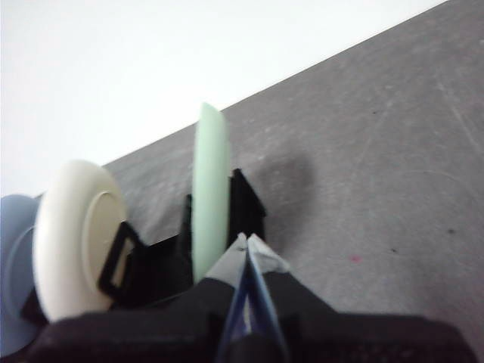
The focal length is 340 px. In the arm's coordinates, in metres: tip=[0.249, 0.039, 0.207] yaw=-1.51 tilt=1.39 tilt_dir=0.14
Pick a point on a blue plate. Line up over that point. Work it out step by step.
Blue plate: at (19, 208)
Going straight down, the gripper lands: below the image
Offset right in the image ≈ -0.323 m
Offset up in the image ≈ 0.238 m
Image right, in the arm's axes = (cos(yaw), sin(yaw)) = (cos(-1.51), sin(-1.51)) = (0.061, -0.998)
Image up, in the arm's axes = (-sin(yaw), cos(yaw)) = (0.998, 0.061)
Move = offset right · image right + offset up · image up = -0.323 · (0.061, -0.998) + 0.238 · (0.998, 0.061) = (0.218, 0.337) m
Goal = tip + move = (0.249, 0.039) + (0.218, 0.337) = (0.467, 0.376) m
Length of the move = √(0.218² + 0.337²) = 0.401 m
Lined up before the move (within 0.02 m)? 0.401 ≥ 0.02, so no
